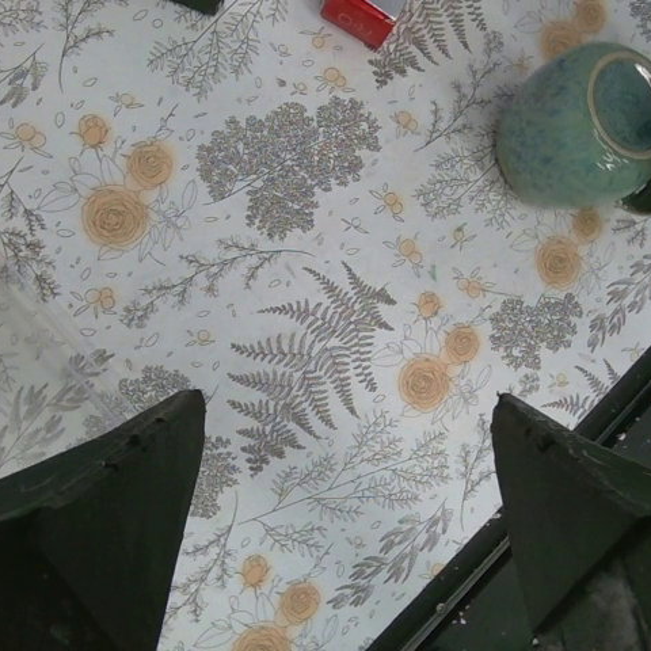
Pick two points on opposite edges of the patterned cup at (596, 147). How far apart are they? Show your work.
True size ≈ 10.3 cm
Edges: (545, 65), (626, 195)
Size in pixels = √((626 - 545)² + (195 - 65)²) = 153 px
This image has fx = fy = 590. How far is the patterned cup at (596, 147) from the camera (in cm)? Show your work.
Distance from the camera = focal length · true size / size in pixels = 590 · 10.3 / 153 = 39.7 cm
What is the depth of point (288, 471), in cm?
39.8
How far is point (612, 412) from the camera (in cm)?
47.4
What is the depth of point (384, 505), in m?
0.417
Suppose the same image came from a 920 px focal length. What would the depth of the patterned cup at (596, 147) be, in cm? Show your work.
Distance from the camera = focal length · true size / size in pixels = 920 · 10.3 / 153 = 61.9 cm
